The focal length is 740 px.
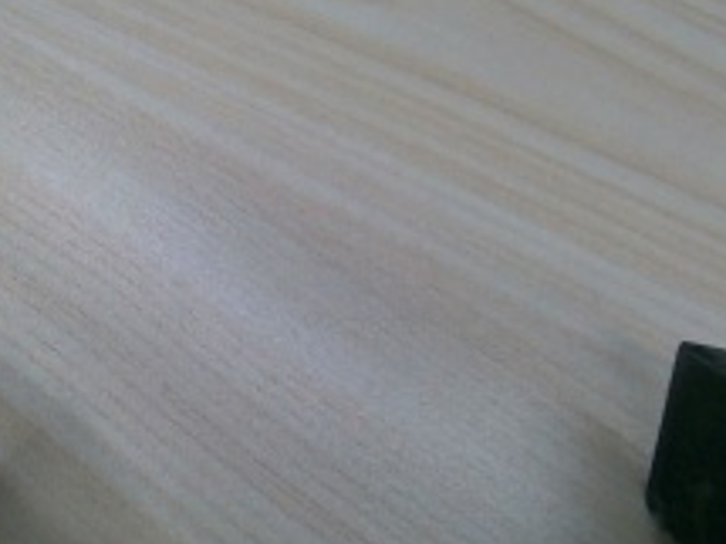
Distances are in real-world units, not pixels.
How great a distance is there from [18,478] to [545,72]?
114 mm

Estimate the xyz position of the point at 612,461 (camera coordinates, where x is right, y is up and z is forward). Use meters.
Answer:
(0.034, -0.026, 0.106)

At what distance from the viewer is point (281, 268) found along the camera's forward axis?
11.4 centimetres

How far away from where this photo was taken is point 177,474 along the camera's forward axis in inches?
3.76

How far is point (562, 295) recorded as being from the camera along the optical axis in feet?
0.39

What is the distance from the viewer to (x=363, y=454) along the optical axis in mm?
101

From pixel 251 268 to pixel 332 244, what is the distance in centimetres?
1.4

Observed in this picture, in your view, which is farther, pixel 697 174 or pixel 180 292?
pixel 697 174

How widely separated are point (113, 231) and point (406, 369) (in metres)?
0.05

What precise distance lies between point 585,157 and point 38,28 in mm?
101

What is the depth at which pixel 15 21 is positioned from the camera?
0.13 meters

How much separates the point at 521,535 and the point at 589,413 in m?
0.02

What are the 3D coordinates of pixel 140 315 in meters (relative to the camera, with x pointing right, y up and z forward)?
(-0.033, -0.007, 0.106)

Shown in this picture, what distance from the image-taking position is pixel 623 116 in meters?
0.14

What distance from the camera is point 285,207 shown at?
12.0 cm

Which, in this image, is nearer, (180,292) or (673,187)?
(180,292)

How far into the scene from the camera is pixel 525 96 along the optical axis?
0.458ft

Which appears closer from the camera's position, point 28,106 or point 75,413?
point 75,413

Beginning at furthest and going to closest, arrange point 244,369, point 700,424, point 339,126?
point 339,126, point 244,369, point 700,424

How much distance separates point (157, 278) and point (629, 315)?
7.2 centimetres

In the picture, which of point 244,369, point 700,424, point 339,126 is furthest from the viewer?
point 339,126

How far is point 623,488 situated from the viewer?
105 mm

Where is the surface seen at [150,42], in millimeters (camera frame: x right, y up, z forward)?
(-40, 43, 134)
